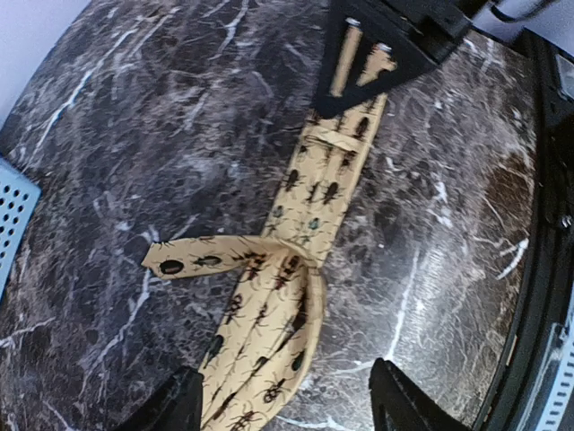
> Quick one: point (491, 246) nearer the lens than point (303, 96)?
Yes.
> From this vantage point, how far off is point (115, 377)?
Maybe 23.6 cm.
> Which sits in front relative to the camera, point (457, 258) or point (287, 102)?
Point (457, 258), I think.
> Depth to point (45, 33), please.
35.5 cm or so.
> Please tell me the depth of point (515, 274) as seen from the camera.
It's roughly 22.9 cm from the lens.
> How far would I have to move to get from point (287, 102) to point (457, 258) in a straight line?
Somewhere around 21.6 cm.
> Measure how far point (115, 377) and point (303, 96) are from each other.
They're about 33.0 cm apart.
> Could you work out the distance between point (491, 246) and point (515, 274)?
3.9 cm
